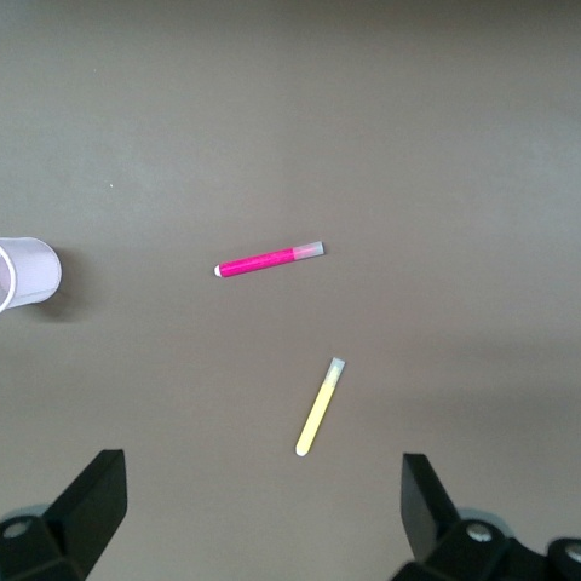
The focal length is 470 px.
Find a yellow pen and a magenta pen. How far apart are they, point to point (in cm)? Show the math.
Yellow pen: pixel (321, 408), depth ~ 59.0 cm
Magenta pen: pixel (269, 259), depth ~ 56.7 cm
Gap across the image ~ 19.6 cm
Depth gap = 59.0 - 56.7 = 2.3 cm
Distance = sqrt(gap across the image**2 + depth gap**2) = sqrt(19.6**2 + 2.3**2) = 19.7 cm
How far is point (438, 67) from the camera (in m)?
0.540
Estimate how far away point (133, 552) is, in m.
0.623
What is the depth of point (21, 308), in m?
0.588
